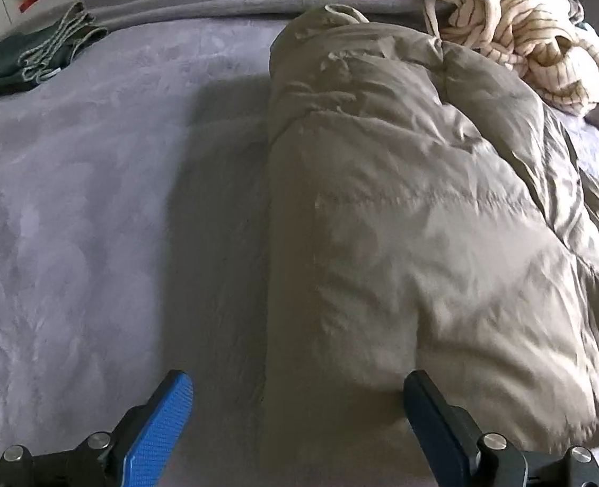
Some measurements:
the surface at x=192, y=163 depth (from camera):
10.2in.
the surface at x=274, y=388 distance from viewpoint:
5.4in.
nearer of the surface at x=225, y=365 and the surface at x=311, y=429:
The surface at x=311, y=429.
